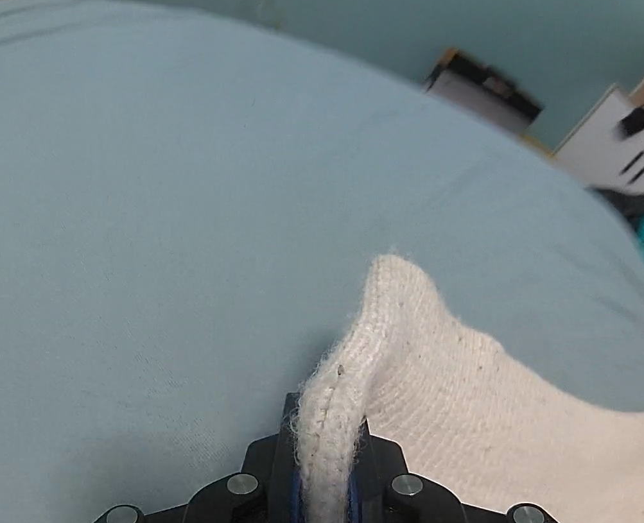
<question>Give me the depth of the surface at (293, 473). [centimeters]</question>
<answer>8.2 centimeters</answer>
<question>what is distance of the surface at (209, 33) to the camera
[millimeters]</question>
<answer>392 millimeters</answer>
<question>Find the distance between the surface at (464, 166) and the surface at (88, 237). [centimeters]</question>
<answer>38.8 centimeters</answer>
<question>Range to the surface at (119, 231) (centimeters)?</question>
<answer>20.1 centimeters</answer>
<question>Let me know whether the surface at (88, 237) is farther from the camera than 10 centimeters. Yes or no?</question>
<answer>Yes</answer>
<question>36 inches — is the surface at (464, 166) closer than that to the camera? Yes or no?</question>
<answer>Yes</answer>
